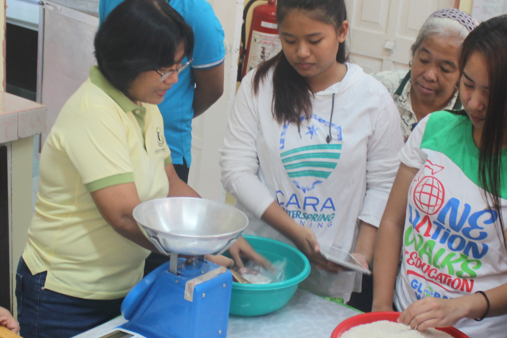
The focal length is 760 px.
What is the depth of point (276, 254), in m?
1.83
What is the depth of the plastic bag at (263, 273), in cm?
196.4
